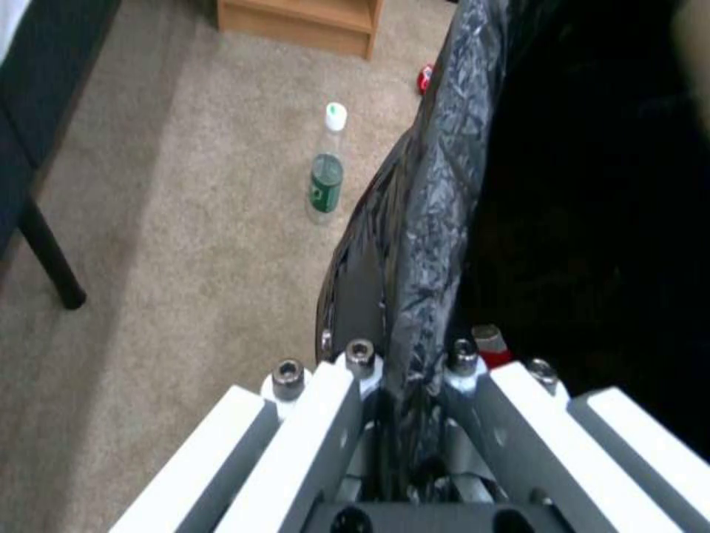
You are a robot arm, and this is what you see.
the green-labelled bottle aperture needed ... 2.0 inches
range to the green-labelled bottle ... 24.3 inches
